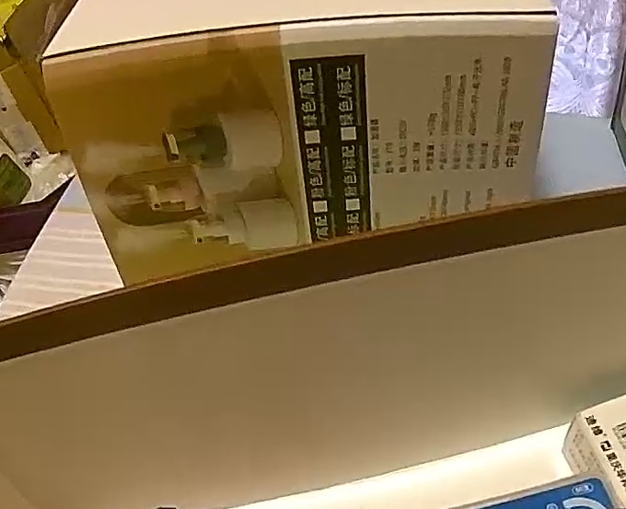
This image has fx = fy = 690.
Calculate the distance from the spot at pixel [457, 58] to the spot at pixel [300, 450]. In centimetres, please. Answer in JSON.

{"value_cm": 13.5}

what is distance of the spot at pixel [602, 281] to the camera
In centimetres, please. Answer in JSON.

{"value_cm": 18.1}

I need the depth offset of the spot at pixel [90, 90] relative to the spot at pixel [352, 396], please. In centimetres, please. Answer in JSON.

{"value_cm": 2.9}

